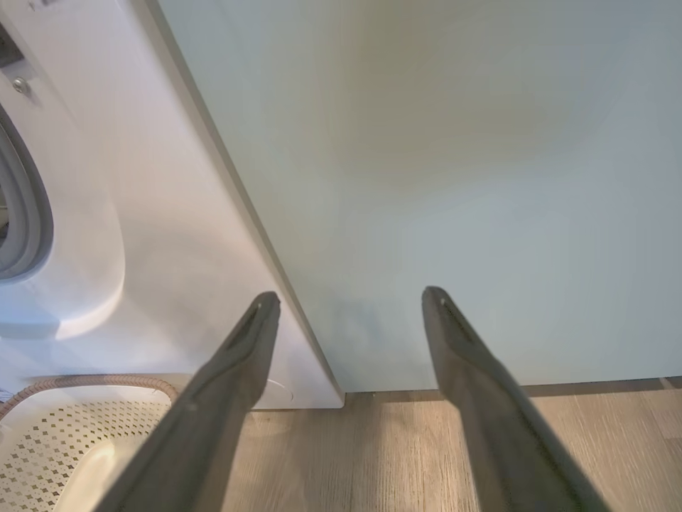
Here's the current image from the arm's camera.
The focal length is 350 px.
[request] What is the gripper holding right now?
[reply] Nothing; it's empty.
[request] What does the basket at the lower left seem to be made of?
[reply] It seems to be made of plastic.
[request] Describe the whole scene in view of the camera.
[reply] Two dark gripper fingers reach in from the bottom, over a wood-look floor. On the left is a white front-loading laundry machine with a pale perforated basket below its round opening. A plain, pale green-blue surface fills most of the right side.
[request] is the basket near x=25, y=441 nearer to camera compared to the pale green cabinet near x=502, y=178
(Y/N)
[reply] N.
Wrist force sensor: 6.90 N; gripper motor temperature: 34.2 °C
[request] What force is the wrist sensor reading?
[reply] The wrist force sensor reads 6.90 N.
